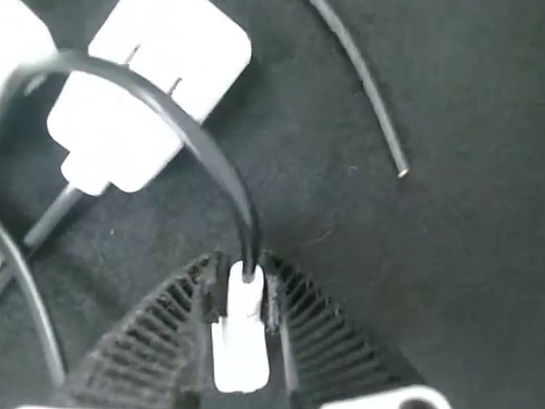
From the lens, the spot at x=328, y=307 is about 4.2 inches away.
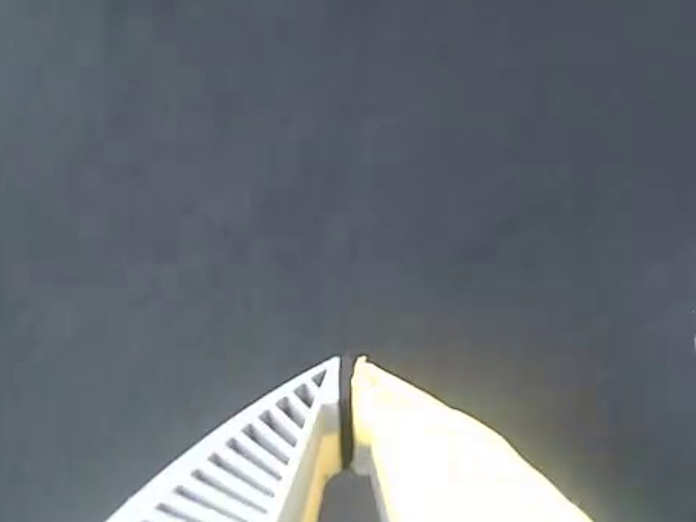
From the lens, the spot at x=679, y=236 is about 9.6 inches away.
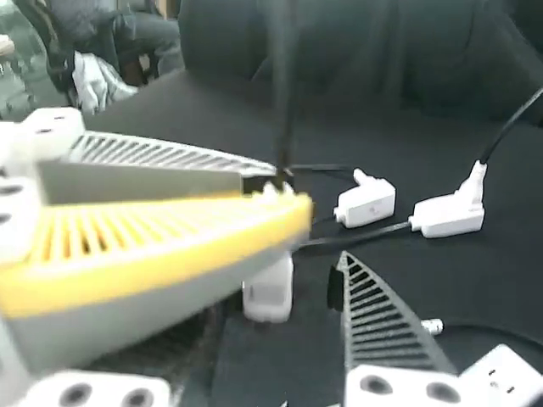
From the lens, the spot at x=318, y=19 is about 21.2 inches away.
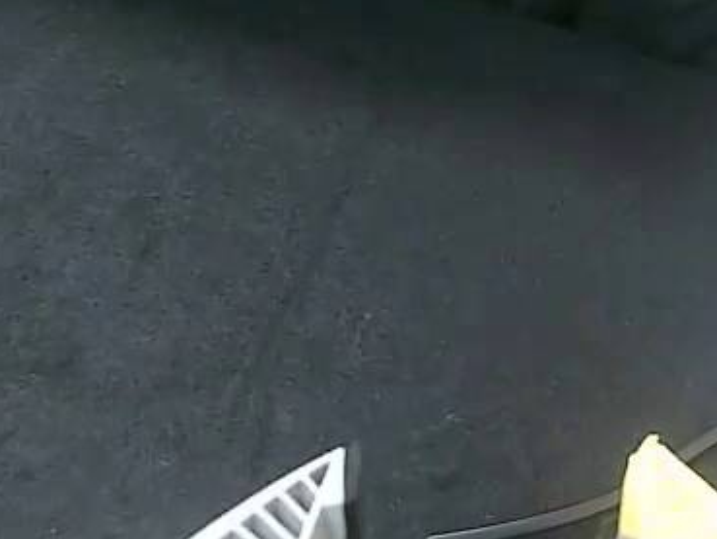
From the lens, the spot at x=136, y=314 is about 11.3 inches away.
